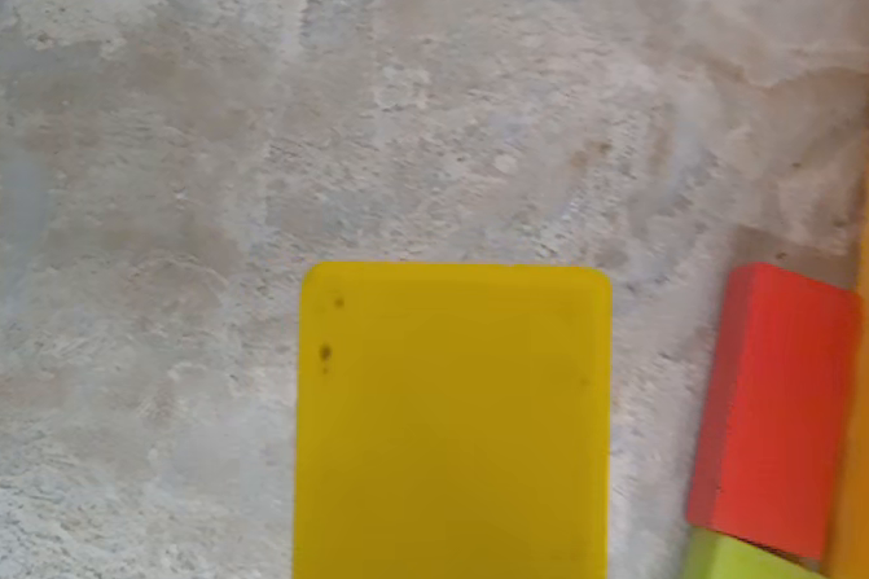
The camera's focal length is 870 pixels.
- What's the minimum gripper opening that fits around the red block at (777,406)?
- 3.4 cm
